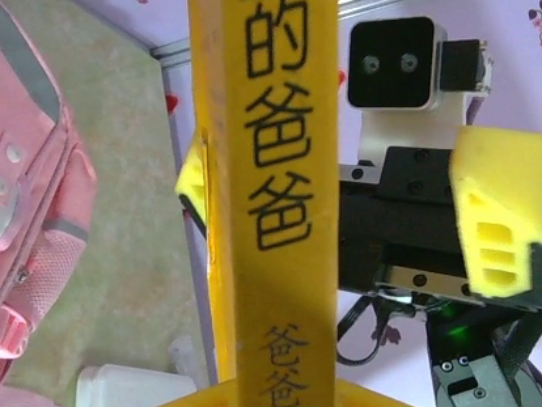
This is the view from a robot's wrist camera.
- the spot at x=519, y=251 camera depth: 5.8 in
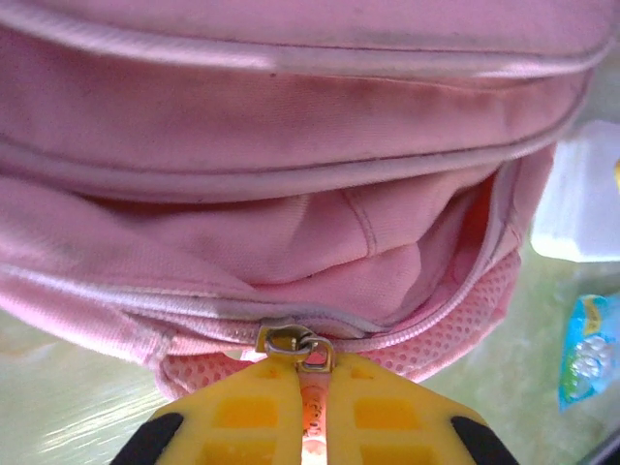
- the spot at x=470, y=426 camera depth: 2.4 in
